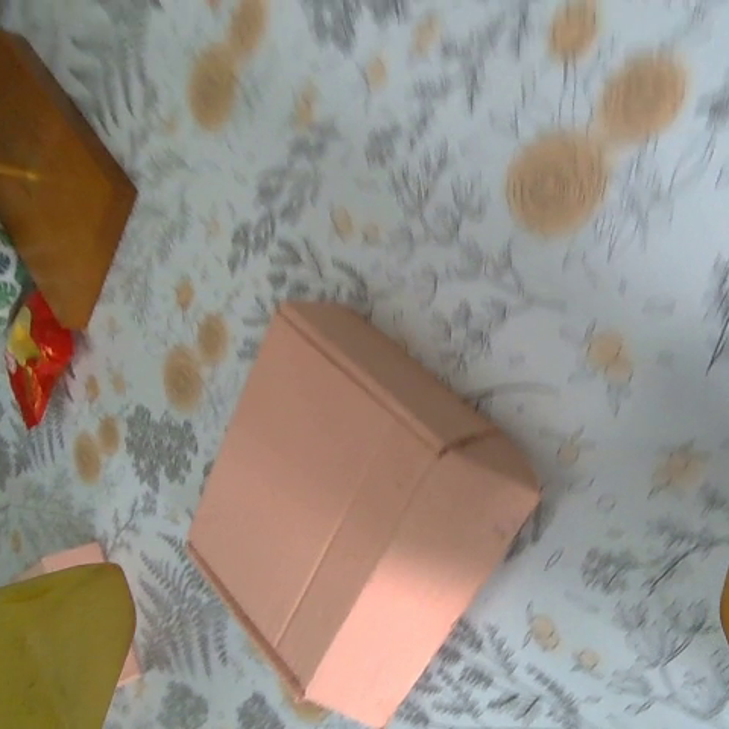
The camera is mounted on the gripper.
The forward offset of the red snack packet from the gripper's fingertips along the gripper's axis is 32.0 centimetres.
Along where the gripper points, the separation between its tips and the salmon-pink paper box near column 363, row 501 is 12.1 centimetres.
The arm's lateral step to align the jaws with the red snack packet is 27.3 centimetres left.
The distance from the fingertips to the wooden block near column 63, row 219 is 42.6 centimetres.
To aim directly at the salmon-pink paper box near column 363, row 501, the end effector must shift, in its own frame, down.
